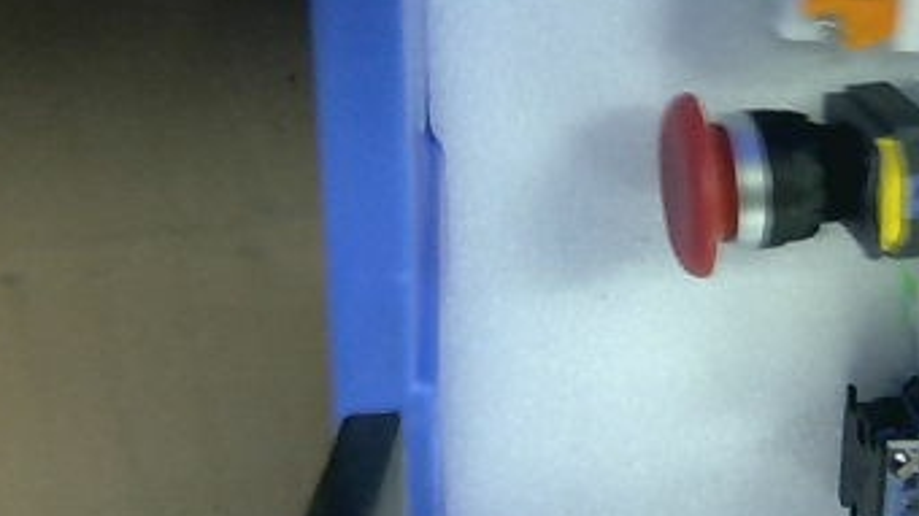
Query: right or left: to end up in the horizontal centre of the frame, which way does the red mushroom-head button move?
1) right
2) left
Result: 2
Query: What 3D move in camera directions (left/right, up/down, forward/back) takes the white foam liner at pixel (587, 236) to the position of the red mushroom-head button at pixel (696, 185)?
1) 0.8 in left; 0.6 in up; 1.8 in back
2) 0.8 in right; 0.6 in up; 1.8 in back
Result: 2
